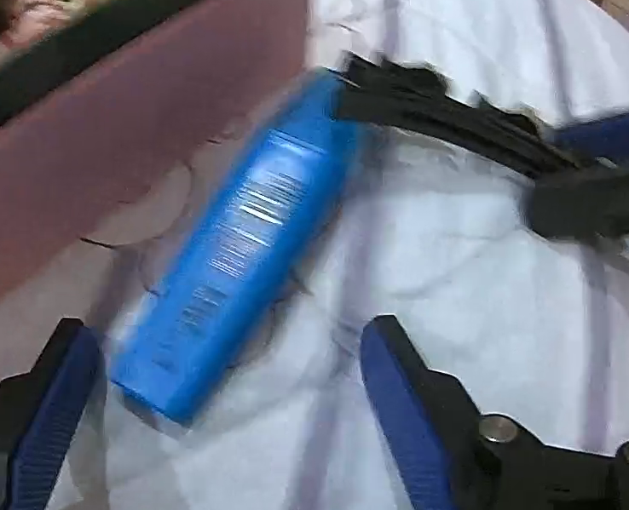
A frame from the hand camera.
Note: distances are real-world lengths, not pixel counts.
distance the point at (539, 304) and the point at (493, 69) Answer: 8.7 cm.
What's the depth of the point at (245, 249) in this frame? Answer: 11.7 cm.
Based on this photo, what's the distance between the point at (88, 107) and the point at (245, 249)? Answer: 4.7 cm.
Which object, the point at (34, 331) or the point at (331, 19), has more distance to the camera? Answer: The point at (331, 19).
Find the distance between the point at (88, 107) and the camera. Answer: 10.0 cm.
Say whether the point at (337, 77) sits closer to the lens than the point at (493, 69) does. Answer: Yes.
